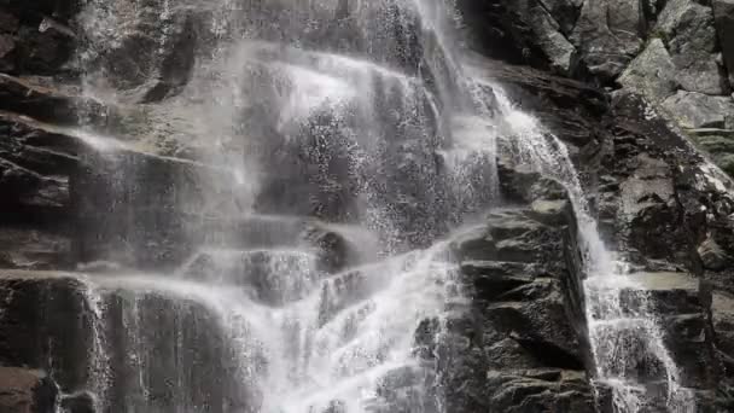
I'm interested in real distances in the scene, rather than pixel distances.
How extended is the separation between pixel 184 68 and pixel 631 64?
15438 mm

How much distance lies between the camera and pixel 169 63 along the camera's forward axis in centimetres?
2025

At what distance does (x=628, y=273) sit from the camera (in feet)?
62.6

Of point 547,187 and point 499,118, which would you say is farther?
point 499,118

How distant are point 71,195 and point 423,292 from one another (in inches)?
279

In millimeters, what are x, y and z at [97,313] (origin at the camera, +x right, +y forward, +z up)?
(-4455, 14383, -1764)

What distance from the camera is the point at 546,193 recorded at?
60.3ft

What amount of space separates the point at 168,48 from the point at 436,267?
29.5ft

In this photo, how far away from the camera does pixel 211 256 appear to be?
16938 mm

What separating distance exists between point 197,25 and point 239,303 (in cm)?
804

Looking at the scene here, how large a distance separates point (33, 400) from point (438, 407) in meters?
6.14

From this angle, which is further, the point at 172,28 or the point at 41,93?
the point at 172,28

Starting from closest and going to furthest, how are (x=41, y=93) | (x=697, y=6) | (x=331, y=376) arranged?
1. (x=331, y=376)
2. (x=41, y=93)
3. (x=697, y=6)

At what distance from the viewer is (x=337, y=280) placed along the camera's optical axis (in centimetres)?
1619

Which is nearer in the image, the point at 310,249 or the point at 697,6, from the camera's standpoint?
the point at 310,249

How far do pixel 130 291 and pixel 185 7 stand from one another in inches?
352

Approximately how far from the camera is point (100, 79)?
19.6 metres

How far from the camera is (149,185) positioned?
17.4 metres

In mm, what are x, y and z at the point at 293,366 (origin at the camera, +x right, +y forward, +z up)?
(-1272, 15164, -2785)

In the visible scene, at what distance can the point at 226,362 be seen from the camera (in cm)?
1522

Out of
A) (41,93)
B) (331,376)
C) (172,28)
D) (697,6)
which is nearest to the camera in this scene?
(331,376)

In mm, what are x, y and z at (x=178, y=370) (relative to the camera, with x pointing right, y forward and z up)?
(-3240, 14938, -2805)

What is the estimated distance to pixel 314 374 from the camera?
14.8 meters
